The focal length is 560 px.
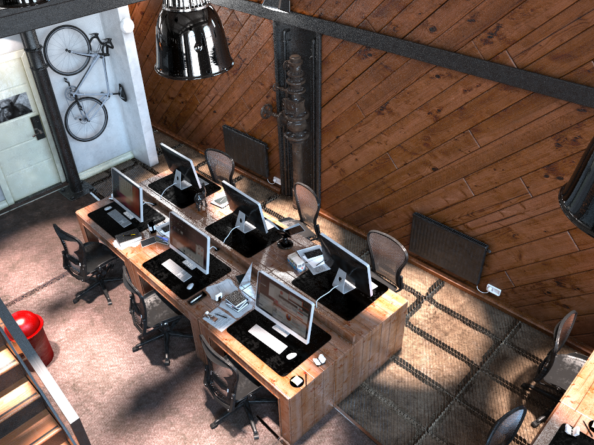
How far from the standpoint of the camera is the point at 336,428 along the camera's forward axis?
5.51 meters

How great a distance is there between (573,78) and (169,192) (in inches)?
198

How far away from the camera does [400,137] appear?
6.71 m

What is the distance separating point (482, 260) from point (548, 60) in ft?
7.95

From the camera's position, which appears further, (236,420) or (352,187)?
(352,187)

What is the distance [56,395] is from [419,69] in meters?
4.73

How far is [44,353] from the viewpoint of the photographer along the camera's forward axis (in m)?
6.10

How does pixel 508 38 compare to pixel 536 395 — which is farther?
pixel 536 395

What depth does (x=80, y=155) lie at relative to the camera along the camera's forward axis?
9199 mm

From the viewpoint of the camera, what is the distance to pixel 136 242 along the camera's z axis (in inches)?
266

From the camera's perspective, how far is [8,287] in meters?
7.24

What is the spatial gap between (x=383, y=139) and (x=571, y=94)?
2.33m

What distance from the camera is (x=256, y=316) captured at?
18.8 feet

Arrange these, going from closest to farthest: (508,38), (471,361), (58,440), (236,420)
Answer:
(58,440) → (508,38) → (236,420) → (471,361)

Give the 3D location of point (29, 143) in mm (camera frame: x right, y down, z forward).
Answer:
(-4175, -1236, 8636)

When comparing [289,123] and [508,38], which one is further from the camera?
[289,123]

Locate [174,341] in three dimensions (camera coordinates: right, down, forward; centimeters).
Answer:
(-142, 138, 645)

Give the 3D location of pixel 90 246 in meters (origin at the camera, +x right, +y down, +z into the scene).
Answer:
(-2.66, 0.31, 7.14)

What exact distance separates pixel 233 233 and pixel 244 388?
2.12 metres

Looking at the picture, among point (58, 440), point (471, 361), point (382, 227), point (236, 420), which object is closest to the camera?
point (58, 440)

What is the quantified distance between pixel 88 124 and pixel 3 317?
5497 millimetres

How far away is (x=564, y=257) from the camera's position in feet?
19.3

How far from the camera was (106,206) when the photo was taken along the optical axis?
7384mm
